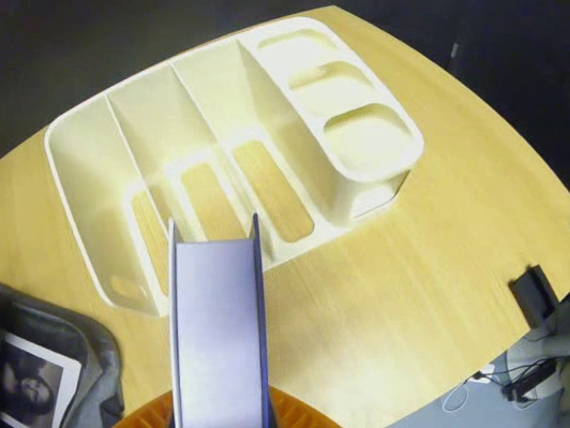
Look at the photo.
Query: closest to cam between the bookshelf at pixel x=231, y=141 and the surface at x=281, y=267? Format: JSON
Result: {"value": "surface at x=281, y=267"}
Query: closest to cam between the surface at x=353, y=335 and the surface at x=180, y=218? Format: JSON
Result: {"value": "surface at x=353, y=335"}
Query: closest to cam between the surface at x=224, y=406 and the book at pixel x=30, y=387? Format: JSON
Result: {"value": "surface at x=224, y=406"}
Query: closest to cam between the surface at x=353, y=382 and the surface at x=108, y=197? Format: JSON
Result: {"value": "surface at x=353, y=382"}
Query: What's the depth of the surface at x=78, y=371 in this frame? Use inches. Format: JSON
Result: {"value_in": 12.7}
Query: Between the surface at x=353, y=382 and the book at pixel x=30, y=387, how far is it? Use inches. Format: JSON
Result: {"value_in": 16.5}
